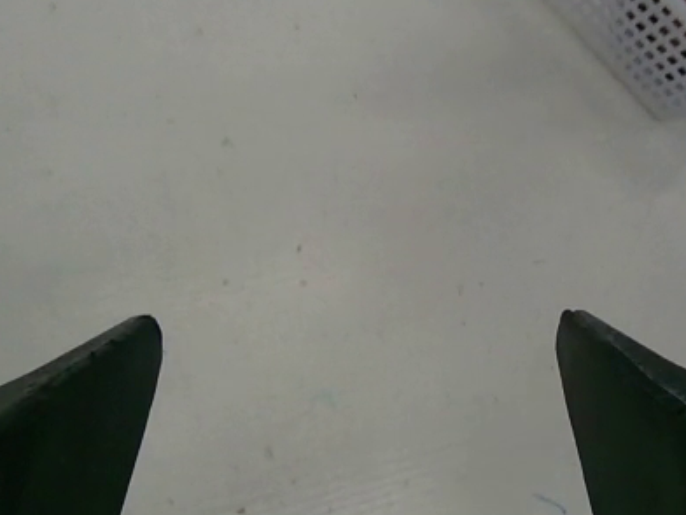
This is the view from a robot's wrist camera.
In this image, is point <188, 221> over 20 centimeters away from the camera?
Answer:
Yes
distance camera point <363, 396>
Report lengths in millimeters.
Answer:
372
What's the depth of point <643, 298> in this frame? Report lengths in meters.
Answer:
0.454
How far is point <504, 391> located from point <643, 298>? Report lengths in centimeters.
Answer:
13.2
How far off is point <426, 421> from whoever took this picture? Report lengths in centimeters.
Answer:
38.1
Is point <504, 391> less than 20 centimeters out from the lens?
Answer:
No
